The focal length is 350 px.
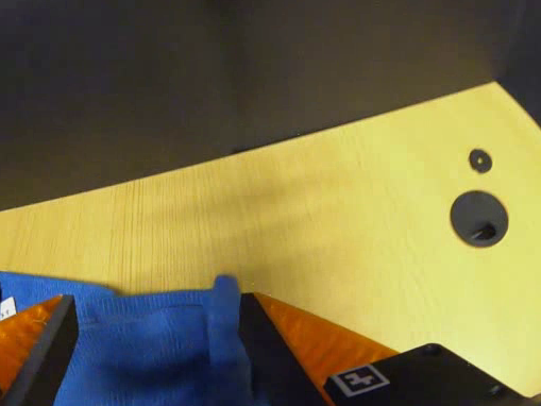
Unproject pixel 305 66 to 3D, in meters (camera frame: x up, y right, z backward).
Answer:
(0.106, 0.031, -0.227)

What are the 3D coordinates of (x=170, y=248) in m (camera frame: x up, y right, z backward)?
(-0.041, -0.077, -0.259)

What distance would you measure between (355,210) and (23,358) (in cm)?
23.5

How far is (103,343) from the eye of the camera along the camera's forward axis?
0.199 m

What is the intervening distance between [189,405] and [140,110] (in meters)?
0.230

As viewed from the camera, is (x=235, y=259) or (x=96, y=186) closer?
(x=235, y=259)

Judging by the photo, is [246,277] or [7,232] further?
[7,232]

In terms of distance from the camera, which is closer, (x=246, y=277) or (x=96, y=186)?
(x=246, y=277)

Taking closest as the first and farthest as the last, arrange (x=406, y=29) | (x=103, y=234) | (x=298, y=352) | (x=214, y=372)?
(x=298, y=352) → (x=214, y=372) → (x=406, y=29) → (x=103, y=234)

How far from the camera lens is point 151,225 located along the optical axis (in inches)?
10.78

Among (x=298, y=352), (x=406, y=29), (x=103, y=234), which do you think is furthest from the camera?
(x=103, y=234)

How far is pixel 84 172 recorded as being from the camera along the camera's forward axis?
10.84 inches

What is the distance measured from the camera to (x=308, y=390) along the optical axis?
0.086 m

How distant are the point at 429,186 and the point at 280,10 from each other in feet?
0.621

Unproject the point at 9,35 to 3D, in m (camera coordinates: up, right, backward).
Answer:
(0.105, -0.135, -0.123)

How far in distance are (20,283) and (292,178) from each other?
260 mm

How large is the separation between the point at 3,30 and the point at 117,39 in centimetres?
6.8

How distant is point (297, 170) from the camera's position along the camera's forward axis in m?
0.290

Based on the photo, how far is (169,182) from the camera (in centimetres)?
30.1

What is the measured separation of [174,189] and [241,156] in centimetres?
7.0

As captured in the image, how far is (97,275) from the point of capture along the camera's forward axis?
0.249m

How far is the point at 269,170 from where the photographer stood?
0.966ft

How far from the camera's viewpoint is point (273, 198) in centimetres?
27.7
